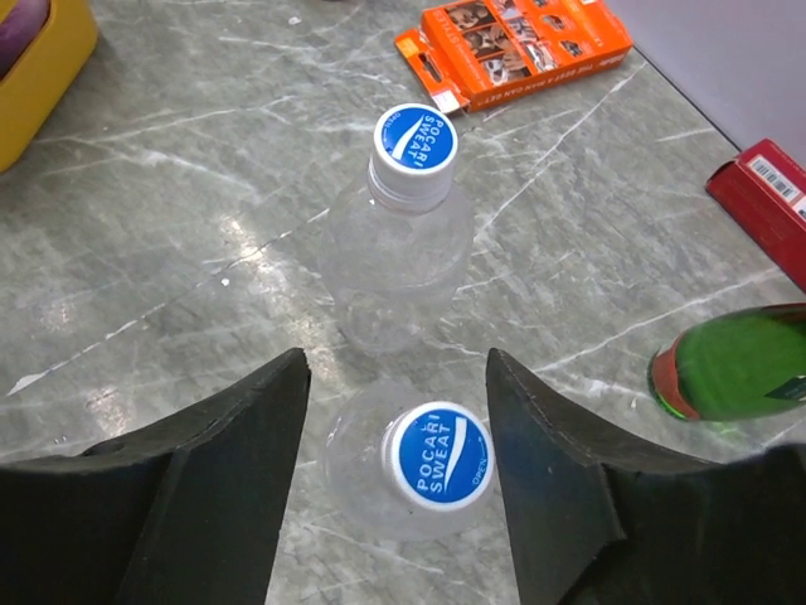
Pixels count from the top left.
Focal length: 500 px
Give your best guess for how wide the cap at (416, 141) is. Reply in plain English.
roughly 0.028 m

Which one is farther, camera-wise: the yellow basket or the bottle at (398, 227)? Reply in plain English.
The yellow basket lies farther out.

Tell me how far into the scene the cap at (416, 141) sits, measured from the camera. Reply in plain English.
It's 0.167 m away.

